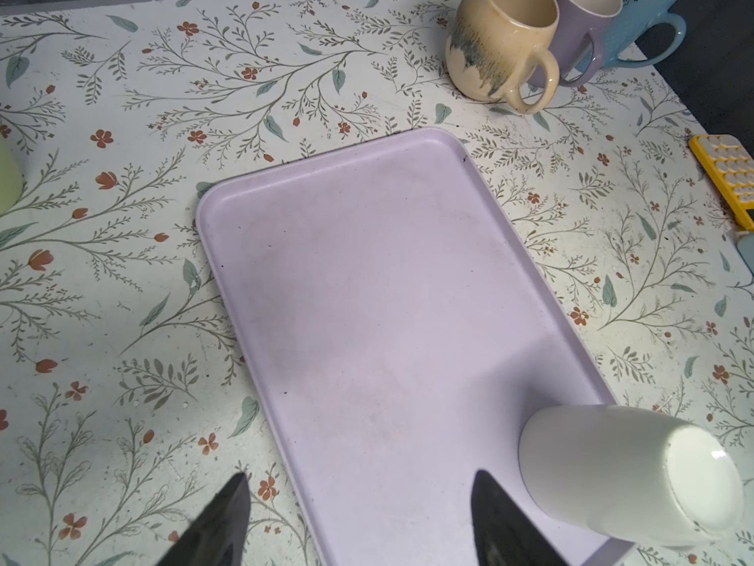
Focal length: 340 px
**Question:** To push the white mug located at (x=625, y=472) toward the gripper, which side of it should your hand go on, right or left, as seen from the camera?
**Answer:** right

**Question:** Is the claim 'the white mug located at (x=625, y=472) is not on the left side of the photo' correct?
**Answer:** yes

